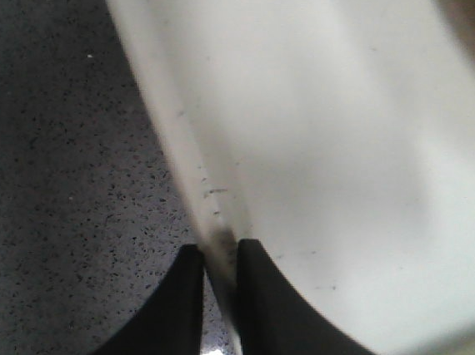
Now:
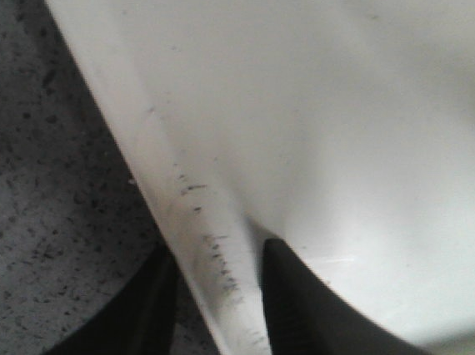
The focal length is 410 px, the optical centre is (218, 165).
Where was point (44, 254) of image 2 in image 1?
[9, 244]
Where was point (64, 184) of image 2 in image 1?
[30, 200]
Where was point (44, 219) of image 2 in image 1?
[14, 221]
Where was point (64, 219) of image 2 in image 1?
[26, 221]
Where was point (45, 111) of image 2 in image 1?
[26, 159]
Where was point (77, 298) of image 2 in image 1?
[26, 273]
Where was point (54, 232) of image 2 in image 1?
[18, 229]
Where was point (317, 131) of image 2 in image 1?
[171, 173]
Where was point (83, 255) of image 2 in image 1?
[34, 244]
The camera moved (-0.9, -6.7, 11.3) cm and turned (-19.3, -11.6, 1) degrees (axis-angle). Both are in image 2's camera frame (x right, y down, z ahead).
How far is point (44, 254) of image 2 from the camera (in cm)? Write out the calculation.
Match in image 1: (9, 244)
Lens distortion: small
Without the rotation = (9, 244) rotated by (19.3, 11.6, -1) degrees = (107, 106)
Shift in y = 106 - 254 = -148 px
Pixels from centre = 106 - 165 = -59 px
Depth = (focal length * move down - pixels from centre * move ahead) / shift = (410 * (-6.7) - (-59) * 11.3) / (-148) = (-2747 - (-666.7)) / (-148) = -2080.3 / (-148) = 14.1 cm
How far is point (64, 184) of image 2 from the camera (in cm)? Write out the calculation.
Match in image 1: (30, 200)
Lens distortion: small
Without the rotation = (30, 200) rotated by (19.3, 11.6, -1) degrees = (120, 64)
Shift in y = 64 - 184 = -120 px
Pixels from centre = 64 - 165 = -101 px
Depth = (focal length * move down - pixels from centre * move ahead) / shift = (410 * (-6.7) - (-101) * 11.3) / (-120) = (-2747 - (-1141.3)) / (-120) = -1605.7 / (-120) = 13.4 cm
